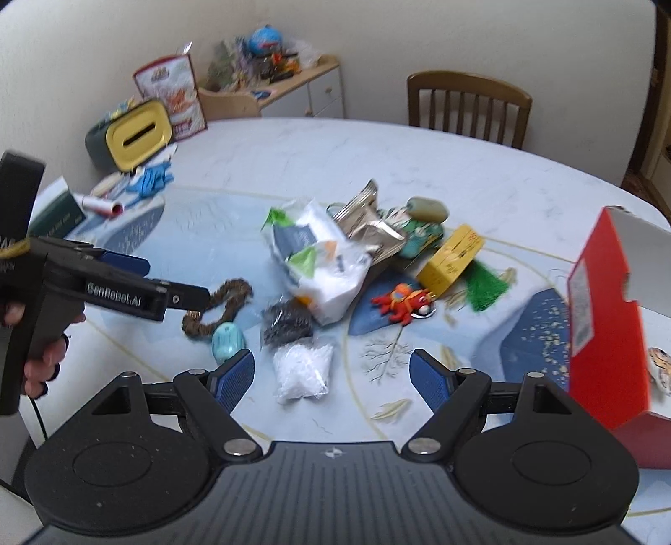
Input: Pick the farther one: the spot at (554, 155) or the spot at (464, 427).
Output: the spot at (554, 155)
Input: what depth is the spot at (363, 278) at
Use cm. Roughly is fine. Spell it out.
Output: twenty-seven centimetres
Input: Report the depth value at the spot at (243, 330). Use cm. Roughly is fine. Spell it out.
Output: twenty-nine centimetres
